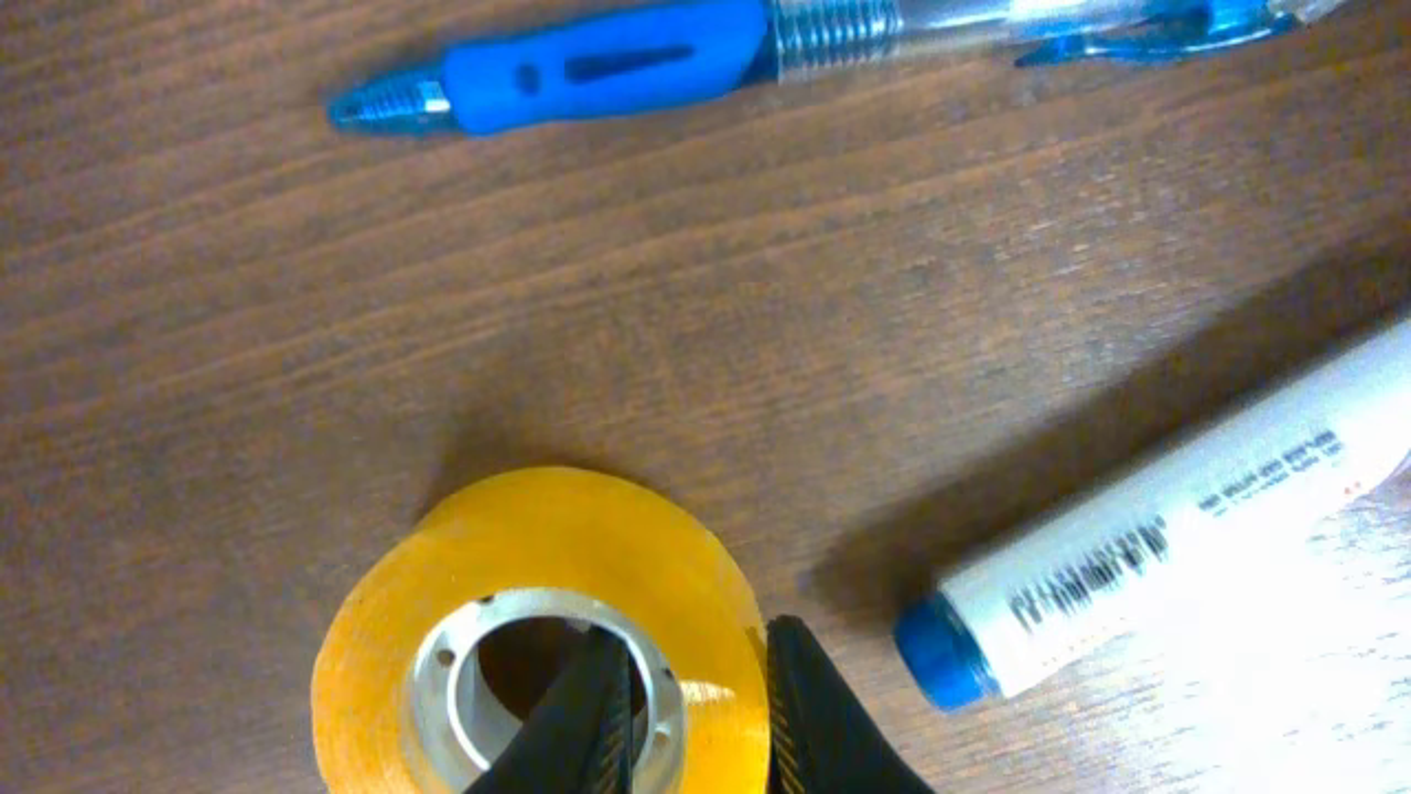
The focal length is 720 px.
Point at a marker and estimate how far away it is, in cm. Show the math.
Pixel: (1271, 470)
Endpoints: (1143, 464), (1203, 569)
Size in the image = sqrt((1203 - 1143)^2 + (569 - 464)^2) = 121 px
Actual size ≈ 1.4 cm
Distance from the camera = focal length * actual size / size in the image = 720 * 1.4 / 121 = 8.3 cm
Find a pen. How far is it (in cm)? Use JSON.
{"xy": [658, 56], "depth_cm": 8.7}
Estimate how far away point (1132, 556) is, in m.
0.09
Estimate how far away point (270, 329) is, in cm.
10.4
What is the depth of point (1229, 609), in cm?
10.4
